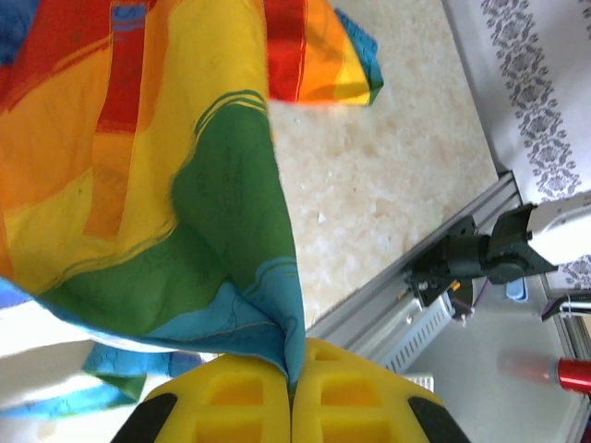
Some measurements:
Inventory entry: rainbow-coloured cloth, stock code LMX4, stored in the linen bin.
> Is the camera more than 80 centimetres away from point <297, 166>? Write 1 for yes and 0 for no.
0
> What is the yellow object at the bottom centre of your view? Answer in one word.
Gripper
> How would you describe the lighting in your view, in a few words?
Bright, washed out in places
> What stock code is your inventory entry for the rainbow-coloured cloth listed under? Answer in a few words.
Stock code LMX4
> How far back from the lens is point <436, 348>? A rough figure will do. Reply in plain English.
The depth is 52 centimetres.
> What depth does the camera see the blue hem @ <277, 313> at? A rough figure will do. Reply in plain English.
9 centimetres from the camera.
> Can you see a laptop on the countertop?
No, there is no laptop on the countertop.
